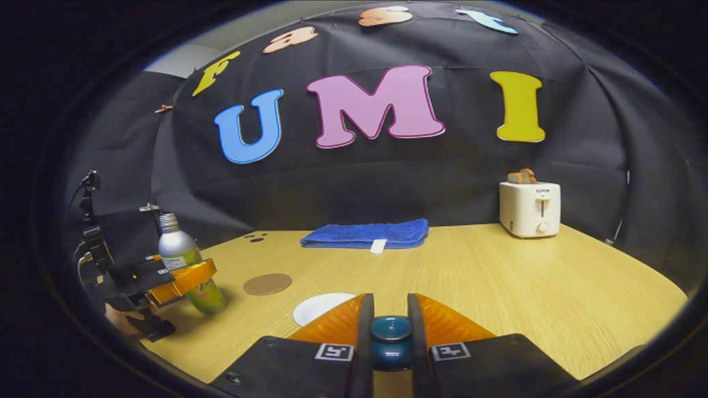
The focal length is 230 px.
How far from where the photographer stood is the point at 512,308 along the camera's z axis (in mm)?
184

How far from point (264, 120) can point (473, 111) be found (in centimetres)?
63.0

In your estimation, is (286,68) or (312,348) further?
(286,68)

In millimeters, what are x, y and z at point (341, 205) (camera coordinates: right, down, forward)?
(-40, 22, 705)

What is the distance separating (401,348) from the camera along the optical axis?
7.7cm

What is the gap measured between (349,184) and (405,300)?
1.503 ft

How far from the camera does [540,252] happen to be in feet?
1.014

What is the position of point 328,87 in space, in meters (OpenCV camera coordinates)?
(-0.086, -0.365, 0.550)

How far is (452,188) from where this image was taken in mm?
582

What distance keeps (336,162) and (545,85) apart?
0.692 m

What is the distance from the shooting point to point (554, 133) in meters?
0.393

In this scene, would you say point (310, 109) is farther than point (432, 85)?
Yes

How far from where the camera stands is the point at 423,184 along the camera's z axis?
604mm

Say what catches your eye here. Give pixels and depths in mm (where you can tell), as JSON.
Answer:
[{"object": "white toaster", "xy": [529, 208], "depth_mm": 372}, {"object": "wooden table", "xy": [511, 285], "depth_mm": 236}, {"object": "folded blue towel", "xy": [365, 234], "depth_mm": 611}, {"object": "round brown coaster", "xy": [267, 283], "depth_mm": 379}, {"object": "teacup lid", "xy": [388, 335], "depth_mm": 84}, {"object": "bottle", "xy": [177, 244]}]

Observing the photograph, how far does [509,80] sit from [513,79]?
0.016 metres

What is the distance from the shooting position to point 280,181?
73.0cm

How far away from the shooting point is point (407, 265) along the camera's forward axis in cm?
40.4

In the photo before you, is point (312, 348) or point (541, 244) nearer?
point (312, 348)
